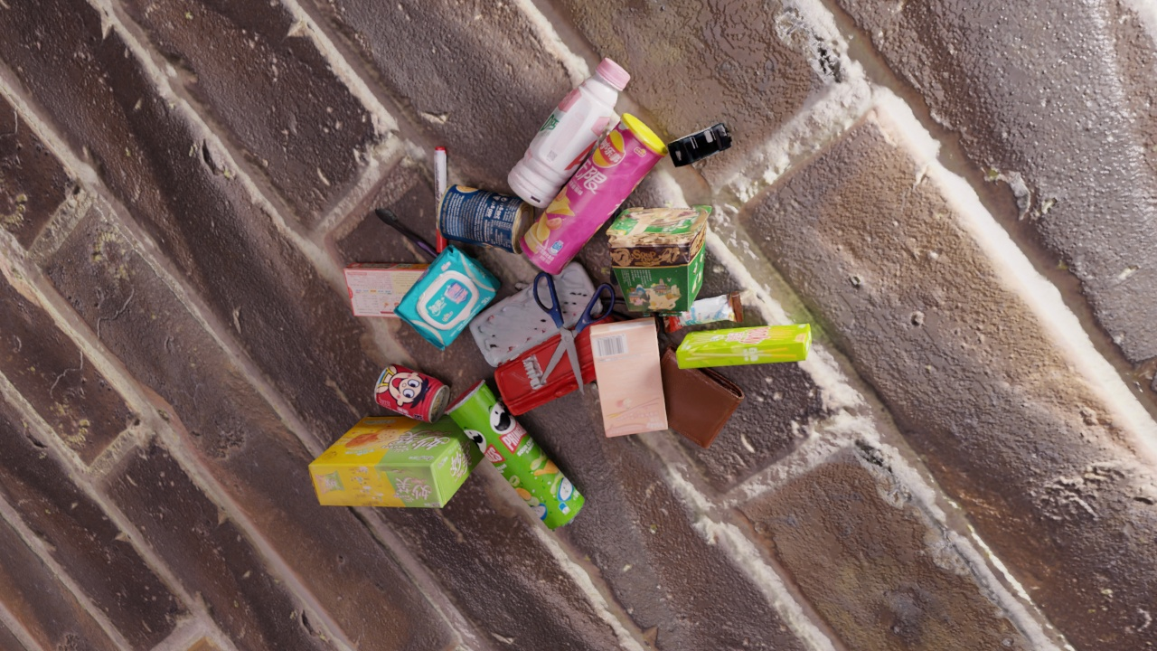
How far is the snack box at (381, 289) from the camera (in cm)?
120.3
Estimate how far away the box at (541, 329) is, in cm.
113.3
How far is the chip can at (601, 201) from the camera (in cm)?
103.2
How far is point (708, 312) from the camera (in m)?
1.06
